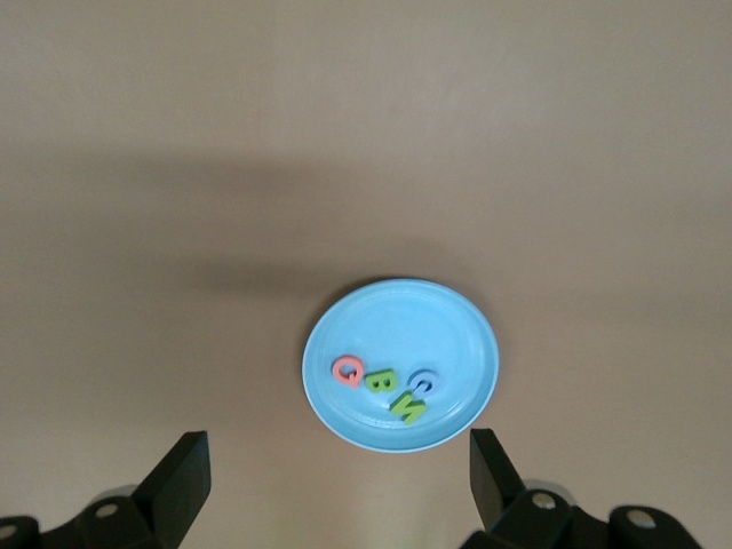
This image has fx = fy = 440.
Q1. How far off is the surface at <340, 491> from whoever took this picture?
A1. around 52.5cm

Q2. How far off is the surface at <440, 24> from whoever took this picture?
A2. around 36.9cm

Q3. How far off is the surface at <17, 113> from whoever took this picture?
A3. around 38.3cm

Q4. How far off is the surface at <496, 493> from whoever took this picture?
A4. around 11.5cm

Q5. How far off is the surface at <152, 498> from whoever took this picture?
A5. around 11.3cm

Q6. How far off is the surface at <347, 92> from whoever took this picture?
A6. around 38.4cm

